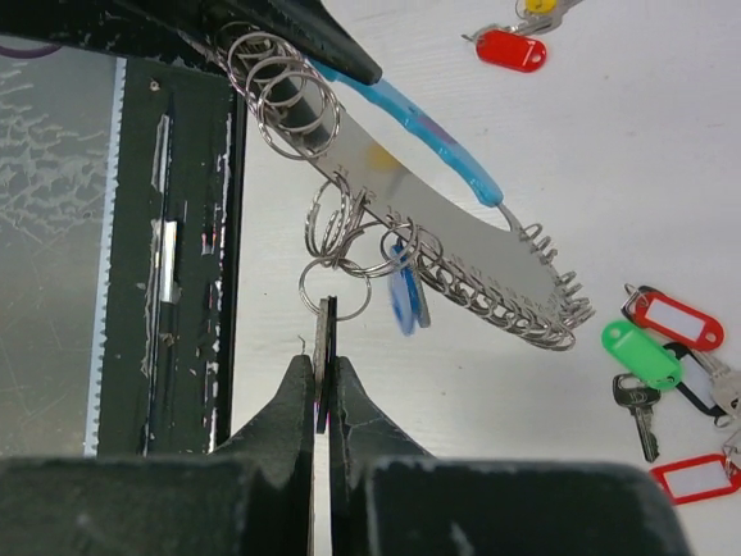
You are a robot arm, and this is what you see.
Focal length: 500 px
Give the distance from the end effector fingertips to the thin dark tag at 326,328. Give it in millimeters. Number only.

27

